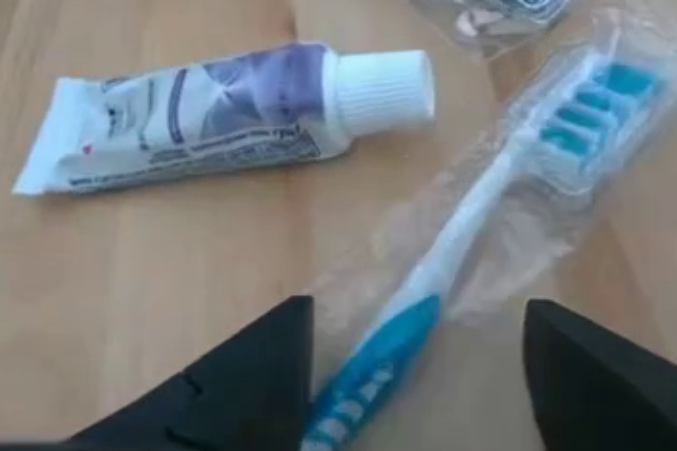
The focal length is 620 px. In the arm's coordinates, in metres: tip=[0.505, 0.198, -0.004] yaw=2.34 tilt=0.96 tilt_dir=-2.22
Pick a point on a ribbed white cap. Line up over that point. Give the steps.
Ribbed white cap: at (384, 79)
Going straight down, the gripper lands at: (436, 329)
Offset right in the picture ~ -0.006 m
Offset up in the picture ~ 0.048 m
Picture right, in the arm's axes = (cos(yaw), sin(yaw)) = (cos(2.34), sin(2.34)) = (-0.696, 0.718)
Picture up, in the arm's axes = (-sin(yaw), cos(yaw)) = (-0.718, -0.696)
Move = offset right * picture right + offset up * picture up = -0.006 * (-0.696, 0.718) + 0.048 * (-0.718, -0.696) = (-0.030, -0.038) m
Goal = tip + move = (0.505, 0.198) + (-0.030, -0.038) = (0.475, 0.160) m
Distance to move = sqrt((-0.030)**2 + (-0.038)**2) = 0.048 m
Lined up before moving (within 0.02 m)? 0.048 >= 0.02, so no
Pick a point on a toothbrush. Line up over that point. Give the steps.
Toothbrush: at (580, 127)
Going straight down, the gripper lands at: (436, 329)
Offset right in the picture ~ 0.030 m
Offset up in the picture ~ 0.035 m
Picture right, in the arm's axes = (cos(yaw), sin(yaw)) = (cos(2.34), sin(2.34)) = (-0.696, 0.718)
Picture up, in the arm's axes = (-sin(yaw), cos(yaw)) = (-0.718, -0.696)
Move = offset right * picture right + offset up * picture up = 0.030 * (-0.696, 0.718) + 0.035 * (-0.718, -0.696) = (-0.046, -0.003) m
Goal = tip + move = (0.505, 0.198) + (-0.046, -0.003) = (0.459, 0.195) m
Distance to move = sqrt((-0.046)**2 + (-0.003)**2) = 0.046 m
Lined up before moving (within 0.02 m)? 0.046 >= 0.02, so no
